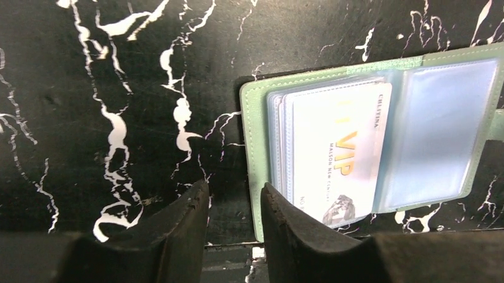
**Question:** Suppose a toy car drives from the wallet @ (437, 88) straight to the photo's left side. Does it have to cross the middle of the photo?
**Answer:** yes

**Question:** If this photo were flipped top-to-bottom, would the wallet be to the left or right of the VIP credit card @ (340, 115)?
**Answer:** right

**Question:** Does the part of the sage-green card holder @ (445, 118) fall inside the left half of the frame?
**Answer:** no

